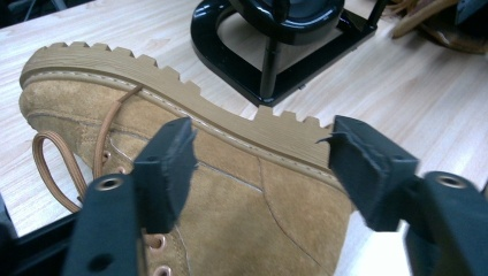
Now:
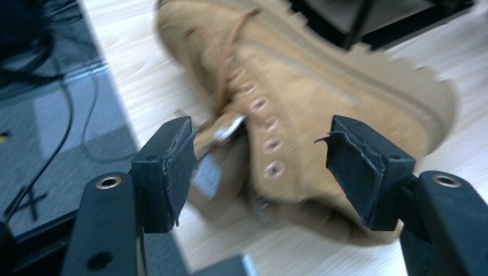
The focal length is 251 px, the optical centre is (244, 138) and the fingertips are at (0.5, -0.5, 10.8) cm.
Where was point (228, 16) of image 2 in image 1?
[103, 99]
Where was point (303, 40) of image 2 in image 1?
[196, 116]
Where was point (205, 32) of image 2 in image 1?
[74, 126]
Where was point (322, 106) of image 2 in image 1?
[224, 203]
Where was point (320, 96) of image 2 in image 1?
[220, 189]
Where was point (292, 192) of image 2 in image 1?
out of view
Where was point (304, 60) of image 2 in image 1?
[199, 142]
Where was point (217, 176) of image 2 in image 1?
out of view
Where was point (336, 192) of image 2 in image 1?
out of view
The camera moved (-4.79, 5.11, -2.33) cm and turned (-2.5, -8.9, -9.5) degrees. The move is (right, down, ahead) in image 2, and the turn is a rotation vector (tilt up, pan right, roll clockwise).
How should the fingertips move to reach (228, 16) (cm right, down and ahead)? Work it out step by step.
In image 1: (103, 99)
Lens distortion: small
With the camera's turn undone = (103, 99) rotated by (2.5, 8.9, 9.5) degrees = (158, 72)
Parallax in x = 158 - 228 = -70 px
Pixels from centre = 158 - 244 = -86 px
Depth = (focal length * move right - pixels from centre * move ahead) / parallax = (251 * (-4.79) - (-86) * (-2.33)) / (-70) = (-1202.29 - 200.38) / (-70) = -1402.67 / (-70) = 20.0 cm
Right of the camera = (x - centre x) * depth / focal length = (228 - 244) * 20.0 / 251 = -1.3 cm
Down from the camera = (y - centre y) * depth / focal length = (16 - 138) * 20.0 / 251 = -9.7 cm
From the fingertips = (right, down, depth) - fingertips = (-1.3, -9.7, 20.0) - (0.5, -0.5, 10.8) = (-1.8, -9.2, 9.2) cm
If I closed now, would that point be between the fingertips? no
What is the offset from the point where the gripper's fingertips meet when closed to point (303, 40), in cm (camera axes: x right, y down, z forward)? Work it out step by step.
In image 1: (196, 116)
Lens distortion: small
With the camera's turn undone = (196, 116) rotated by (2.5, 8.9, 9.5) degrees = (240, 101)
Parallax in x = 240 - 303 = -63 px
Pixels from centre = 240 - 244 = -4 px
Depth = (focal length * move right - pixels from centre * move ahead) / parallax = (251 * (-4.79) - (-4) * (-2.33)) / (-63) = (-1202.29 - 9.32) / (-63) = -1211.61 / (-63) = 19.2 cm
Right of the camera = (x - centre x) * depth / focal length = (303 - 244) * 19.2 / 251 = 4.5 cm
Down from the camera = (y - centre y) * depth / focal length = (40 - 138) * 19.2 / 251 = -7.5 cm
From the fingertips = (right, down, depth) - fingertips = (4.5, -7.5, 19.2) - (0.5, -0.5, 10.8) = (4.0, -7.0, 8.4) cm
If I closed now, would that point be between the fingertips? no
